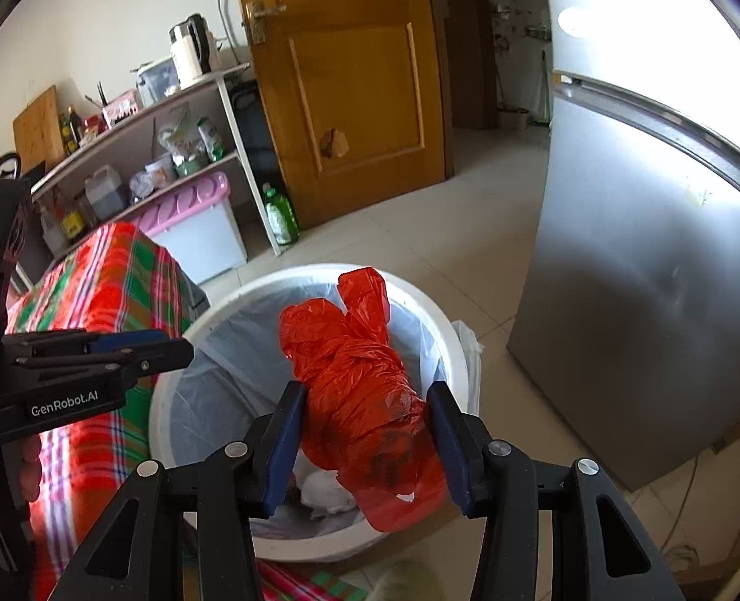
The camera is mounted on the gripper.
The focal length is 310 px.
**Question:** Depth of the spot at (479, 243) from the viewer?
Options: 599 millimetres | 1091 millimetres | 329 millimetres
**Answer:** 1091 millimetres

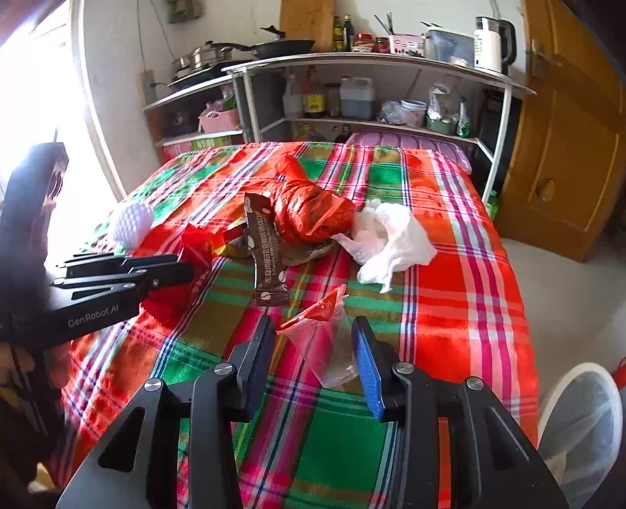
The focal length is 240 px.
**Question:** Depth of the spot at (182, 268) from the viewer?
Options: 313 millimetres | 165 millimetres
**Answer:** 165 millimetres

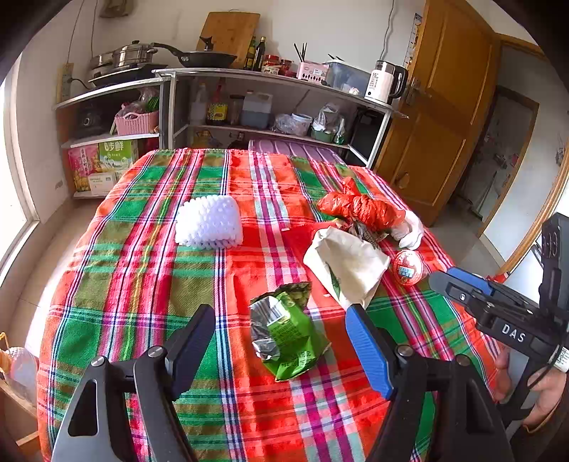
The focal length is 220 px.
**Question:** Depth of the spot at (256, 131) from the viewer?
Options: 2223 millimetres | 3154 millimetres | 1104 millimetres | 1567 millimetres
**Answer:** 1104 millimetres

